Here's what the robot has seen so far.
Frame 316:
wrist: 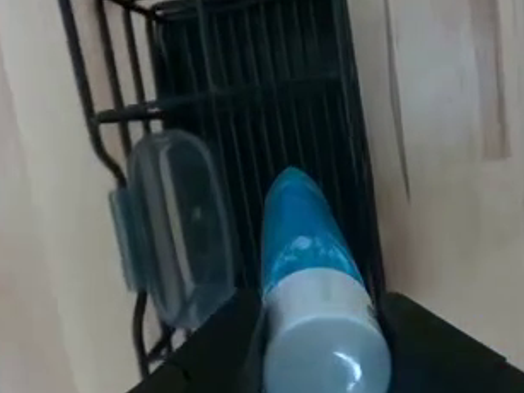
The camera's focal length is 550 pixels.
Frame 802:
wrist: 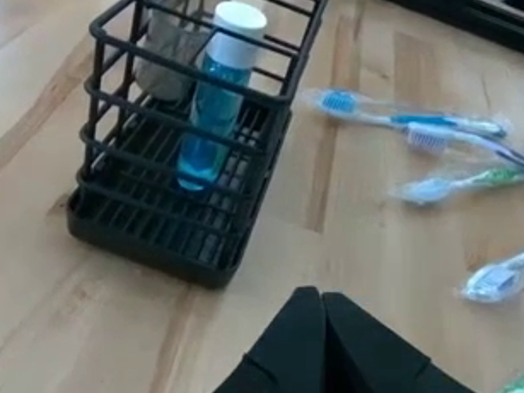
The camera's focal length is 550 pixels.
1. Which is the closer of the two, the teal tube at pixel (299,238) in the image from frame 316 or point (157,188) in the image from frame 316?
the teal tube at pixel (299,238) in the image from frame 316
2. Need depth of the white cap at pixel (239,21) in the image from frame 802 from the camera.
23.1 cm
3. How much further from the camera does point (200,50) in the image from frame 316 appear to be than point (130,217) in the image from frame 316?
6.3 cm
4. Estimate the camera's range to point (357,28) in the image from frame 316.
22.2 cm
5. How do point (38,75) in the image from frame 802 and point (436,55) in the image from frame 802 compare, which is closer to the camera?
point (38,75) in the image from frame 802
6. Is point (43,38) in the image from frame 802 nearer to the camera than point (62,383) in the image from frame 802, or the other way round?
point (62,383) in the image from frame 802
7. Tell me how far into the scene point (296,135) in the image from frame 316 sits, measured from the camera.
22.6 cm
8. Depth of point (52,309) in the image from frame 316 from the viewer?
25.4 cm
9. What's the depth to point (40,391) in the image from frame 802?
18.3 cm
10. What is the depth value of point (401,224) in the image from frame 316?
22.8 cm
